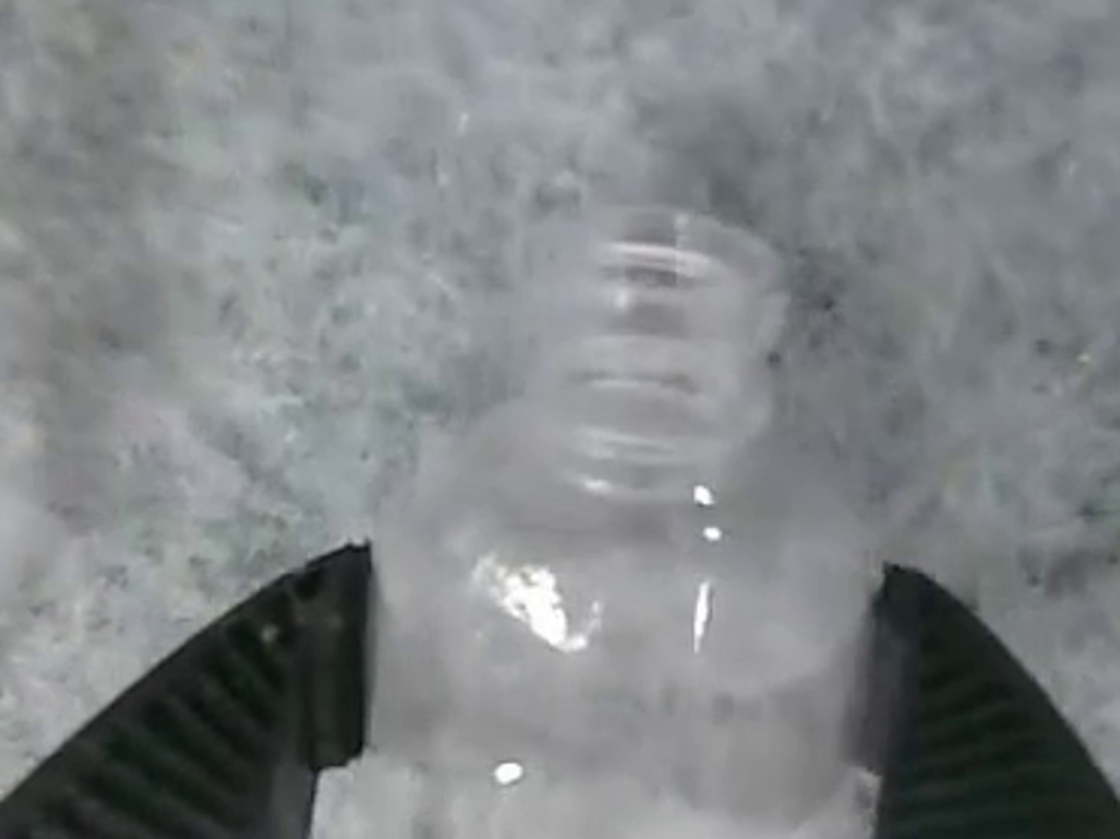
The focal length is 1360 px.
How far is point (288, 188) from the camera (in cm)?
12.1
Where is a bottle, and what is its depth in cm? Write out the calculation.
Pixel: (617, 608)
Endpoints: (377, 650), (856, 669)
Apparent size = √((856 − 377)² + (669 − 650)²) = 479 px
Physical size ≈ 4.3 cm
Distance from the camera = focal length × physical size ÷ apparent size = 1360 × 4.3 ÷ 479 = 12.2 cm
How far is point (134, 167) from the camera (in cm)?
12.0
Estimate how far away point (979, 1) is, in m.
0.111
